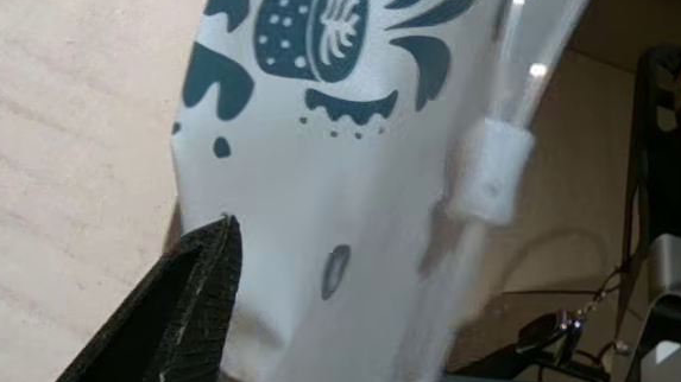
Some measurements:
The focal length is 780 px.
**Question:** Along the viewing direction, how far away is the point at (x=121, y=43)?
a) 13.9 cm
b) 8.0 cm
c) 41.6 cm
d) 24.0 cm
**Answer:** d)

**Question:** What's the range from the camera to the point at (x=48, y=55)?
a) 38.0 cm
b) 62.8 cm
c) 23.0 cm
d) 103.9 cm
**Answer:** c)

**Question:** Report the depth value at the point at (x=17, y=123).
a) 10.3 cm
b) 21.3 cm
**Answer:** b)

**Question:** Need depth of the point at (x=678, y=370) from the camera.
a) 20.0 cm
b) 42.5 cm
c) 9.4 cm
d) 4.4 cm
**Answer:** b)

